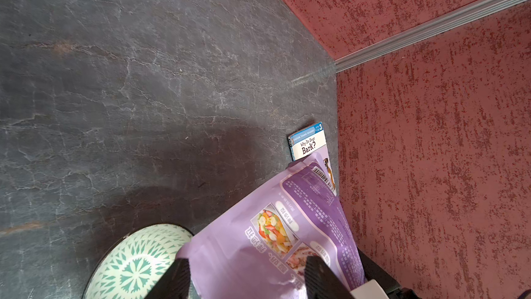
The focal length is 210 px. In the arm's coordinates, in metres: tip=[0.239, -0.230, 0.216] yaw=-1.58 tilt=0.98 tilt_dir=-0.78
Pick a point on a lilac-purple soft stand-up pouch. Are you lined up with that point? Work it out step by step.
Lilac-purple soft stand-up pouch: pixel (248, 253)
Spot straight below the gripper: (118, 220)
Error right in the image ≈ 0.054 m
Error up in the image ≈ -0.016 m
Image right, in the arm's axes = (cos(yaw), sin(yaw)) = (cos(-1.58), sin(-1.58)) = (-0.009, -1.000)
Image up, in the arm's axes = (-sin(yaw), cos(yaw)) = (1.000, -0.009)
Move = error right × image right + error up × image up = 0.054 × (-0.009, -1.000) + (-0.016) × (1.000, -0.009) = (-0.016, -0.054) m
Target = tip + move = (0.239, -0.230) + (-0.016, -0.054) = (0.223, -0.284) m
Length of the move = √((-0.016)² + (-0.054)²) = 0.056 m
Lined up (within 0.02 m)? 0.056 ≥ 0.02, so no
